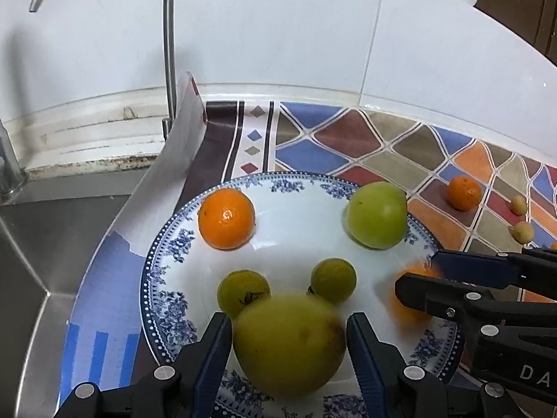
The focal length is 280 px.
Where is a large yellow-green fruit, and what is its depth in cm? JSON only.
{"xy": [288, 346], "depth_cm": 10.3}
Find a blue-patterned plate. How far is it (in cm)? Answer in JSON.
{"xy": [162, 256], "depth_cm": 17.4}
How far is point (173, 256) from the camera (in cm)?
17.7
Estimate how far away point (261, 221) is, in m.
0.22
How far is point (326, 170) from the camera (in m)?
0.29
